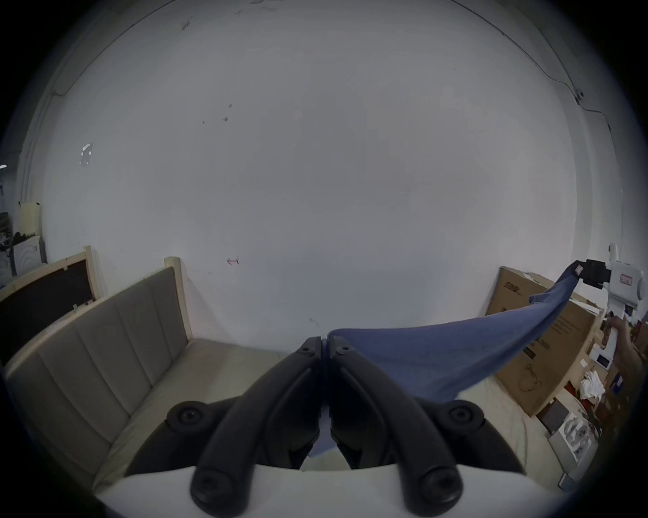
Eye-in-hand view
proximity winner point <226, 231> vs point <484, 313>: point <226, 231>
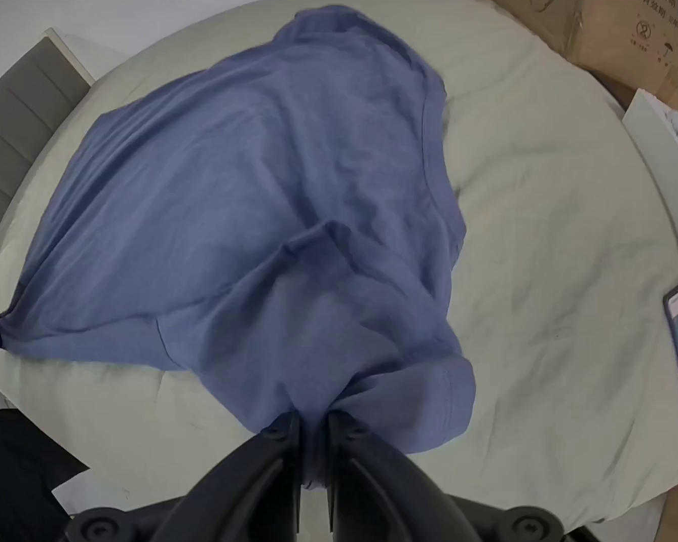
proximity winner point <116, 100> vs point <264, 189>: point <264, 189>
